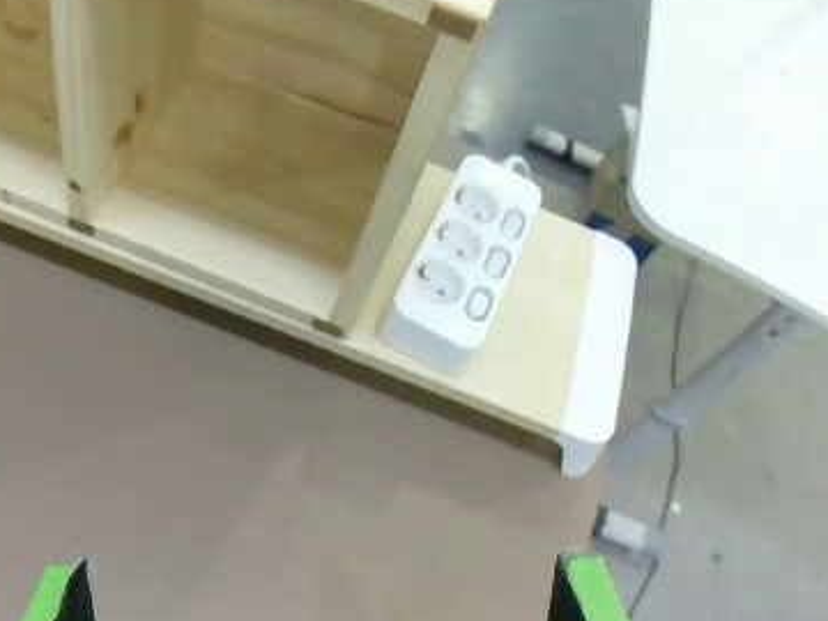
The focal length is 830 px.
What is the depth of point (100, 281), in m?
0.626
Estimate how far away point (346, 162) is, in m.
0.630
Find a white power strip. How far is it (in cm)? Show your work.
Pixel: (447, 300)
Opposite edges: (423, 238), (509, 278)
Apparent size = sqrt((509 - 423)**2 + (278 - 238)**2) = 95 px
Real size ~ 6.9 cm
Distance from the camera = focal length * real size / apparent size = 830 * 6.9 / 95 = 60.3 cm
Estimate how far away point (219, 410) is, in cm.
59.4
